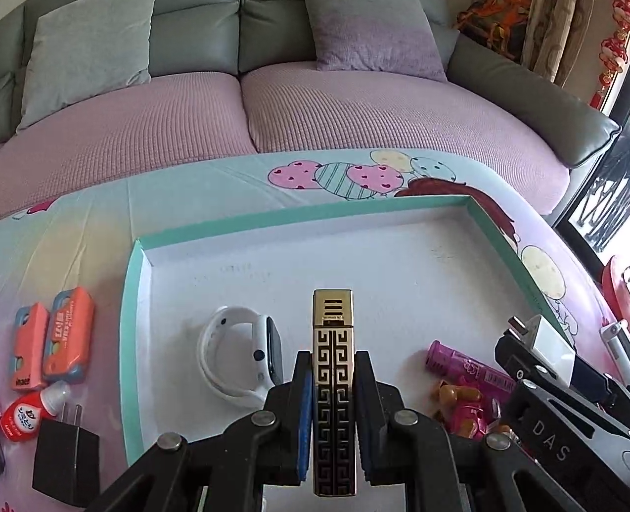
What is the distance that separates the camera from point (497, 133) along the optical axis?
52.9 cm

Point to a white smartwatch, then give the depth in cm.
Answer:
(237, 358), 17.3 cm

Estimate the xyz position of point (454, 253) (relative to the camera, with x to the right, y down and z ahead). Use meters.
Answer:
(0.122, -0.004, 0.247)

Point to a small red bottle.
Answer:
(26, 415)

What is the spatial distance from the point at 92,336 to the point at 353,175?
0.942 ft

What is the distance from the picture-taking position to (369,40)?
63.4 cm

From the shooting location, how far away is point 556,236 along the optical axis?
0.298m

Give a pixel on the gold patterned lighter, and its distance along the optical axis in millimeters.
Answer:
(333, 368), 103 millimeters

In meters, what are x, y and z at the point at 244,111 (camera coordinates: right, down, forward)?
(-0.141, -0.289, 0.544)

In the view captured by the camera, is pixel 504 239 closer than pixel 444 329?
No

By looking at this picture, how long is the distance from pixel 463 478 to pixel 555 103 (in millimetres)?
963

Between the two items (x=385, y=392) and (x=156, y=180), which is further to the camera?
(x=156, y=180)

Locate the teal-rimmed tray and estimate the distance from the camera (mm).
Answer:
(135, 289), 177 mm

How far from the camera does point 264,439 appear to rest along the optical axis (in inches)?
2.70

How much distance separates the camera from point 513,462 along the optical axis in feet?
0.159

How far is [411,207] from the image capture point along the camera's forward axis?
9.88 inches

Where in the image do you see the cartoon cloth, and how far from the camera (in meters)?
(242, 175), 0.304 meters

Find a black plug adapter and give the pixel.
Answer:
(65, 460)

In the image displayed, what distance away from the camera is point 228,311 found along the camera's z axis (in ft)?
0.566

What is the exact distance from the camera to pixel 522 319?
20.6cm

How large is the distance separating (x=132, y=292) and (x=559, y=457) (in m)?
0.239

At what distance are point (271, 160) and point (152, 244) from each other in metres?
0.180

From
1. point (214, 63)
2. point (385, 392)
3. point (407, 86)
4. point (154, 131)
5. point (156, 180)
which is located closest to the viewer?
point (385, 392)
